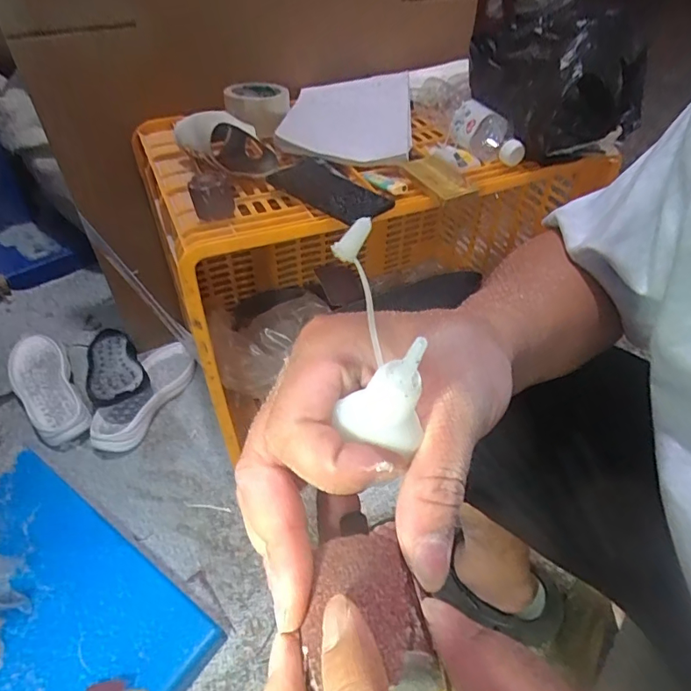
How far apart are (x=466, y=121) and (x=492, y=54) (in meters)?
0.09

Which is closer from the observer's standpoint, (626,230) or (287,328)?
(626,230)

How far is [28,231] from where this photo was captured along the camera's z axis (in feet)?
4.29

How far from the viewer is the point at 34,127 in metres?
1.05

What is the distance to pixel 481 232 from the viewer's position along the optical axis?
108.9 centimetres

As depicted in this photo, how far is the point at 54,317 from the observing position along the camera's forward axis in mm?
1155

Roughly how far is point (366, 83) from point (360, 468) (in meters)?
0.83

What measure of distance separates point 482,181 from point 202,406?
668 millimetres

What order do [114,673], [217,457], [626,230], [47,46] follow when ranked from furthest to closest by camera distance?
[217,457] > [47,46] > [114,673] > [626,230]

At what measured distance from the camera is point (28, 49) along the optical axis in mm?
668

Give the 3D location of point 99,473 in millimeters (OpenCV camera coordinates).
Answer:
(-432, 226, 870)

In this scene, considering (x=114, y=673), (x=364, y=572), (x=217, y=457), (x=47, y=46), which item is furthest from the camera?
(x=217, y=457)

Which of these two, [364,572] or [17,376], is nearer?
[364,572]

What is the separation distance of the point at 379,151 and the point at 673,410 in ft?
2.38

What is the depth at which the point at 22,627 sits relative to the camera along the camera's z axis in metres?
0.65

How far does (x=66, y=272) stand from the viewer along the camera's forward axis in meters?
1.27

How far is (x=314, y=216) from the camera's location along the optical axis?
1.967 ft

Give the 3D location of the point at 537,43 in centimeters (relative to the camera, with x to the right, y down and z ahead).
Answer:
(24.6, -38.8, 63.5)

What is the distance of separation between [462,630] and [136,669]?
2.111ft

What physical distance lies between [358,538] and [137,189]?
3.348 feet

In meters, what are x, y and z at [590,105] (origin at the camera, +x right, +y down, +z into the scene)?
(0.296, -0.290, 0.598)

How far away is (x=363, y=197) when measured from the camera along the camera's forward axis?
61.2 centimetres

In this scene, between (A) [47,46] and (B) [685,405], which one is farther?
(A) [47,46]
